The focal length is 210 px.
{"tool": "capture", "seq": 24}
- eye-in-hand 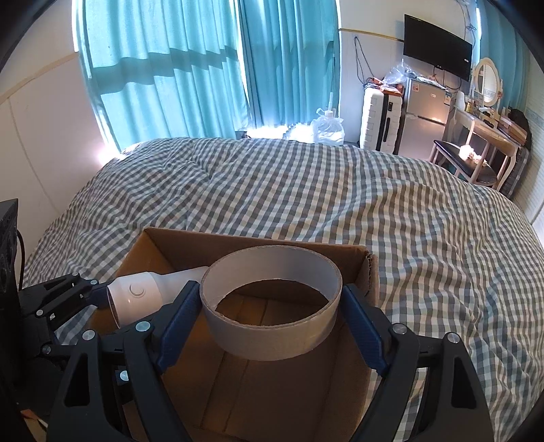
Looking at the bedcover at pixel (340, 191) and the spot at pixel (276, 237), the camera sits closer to the spot at pixel (276, 237).
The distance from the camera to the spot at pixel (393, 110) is one hundred twenty-one centimetres.
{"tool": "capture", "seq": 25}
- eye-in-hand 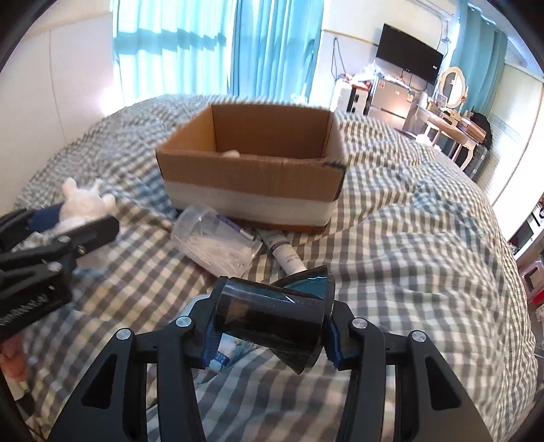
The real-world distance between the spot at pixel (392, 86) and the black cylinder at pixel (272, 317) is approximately two hundred eleven centimetres.
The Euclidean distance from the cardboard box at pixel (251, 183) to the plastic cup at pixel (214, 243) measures eight centimetres.
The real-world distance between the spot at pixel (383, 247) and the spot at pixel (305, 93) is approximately two hundred thirty-one centimetres.
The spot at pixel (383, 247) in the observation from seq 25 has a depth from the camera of twenty-four centimetres.
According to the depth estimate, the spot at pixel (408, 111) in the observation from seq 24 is one hundred nineteen centimetres from the camera.
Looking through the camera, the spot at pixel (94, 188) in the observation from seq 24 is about thirty-seven centimetres away.
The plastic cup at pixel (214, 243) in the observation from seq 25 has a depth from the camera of twenty-two centimetres.
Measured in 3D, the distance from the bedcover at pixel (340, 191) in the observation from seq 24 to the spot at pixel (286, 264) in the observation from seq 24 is twenty-four centimetres.
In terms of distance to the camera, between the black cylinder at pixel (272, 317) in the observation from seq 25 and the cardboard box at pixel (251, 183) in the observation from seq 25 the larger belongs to the cardboard box.
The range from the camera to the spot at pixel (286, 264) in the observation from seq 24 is fifteen centimetres.
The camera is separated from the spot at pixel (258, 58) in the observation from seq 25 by one hundred seventy-two centimetres.
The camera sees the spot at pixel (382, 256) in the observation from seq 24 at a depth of twenty-five centimetres.
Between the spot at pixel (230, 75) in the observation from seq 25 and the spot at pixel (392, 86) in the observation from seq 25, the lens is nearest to the spot at pixel (392, 86) in the observation from seq 25.
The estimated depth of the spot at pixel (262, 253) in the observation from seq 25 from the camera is twenty-six centimetres.
